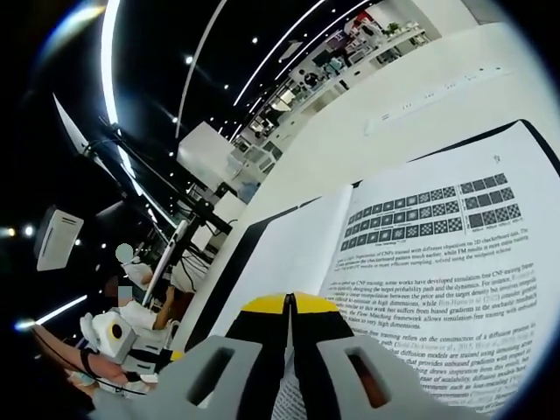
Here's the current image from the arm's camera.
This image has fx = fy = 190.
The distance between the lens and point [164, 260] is 380 mm.
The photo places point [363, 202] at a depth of 150 mm.
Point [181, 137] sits 3951 mm from the camera.
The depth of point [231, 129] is 5007 mm.
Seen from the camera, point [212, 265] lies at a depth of 477 mm.
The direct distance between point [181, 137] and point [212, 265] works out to 4794 mm.
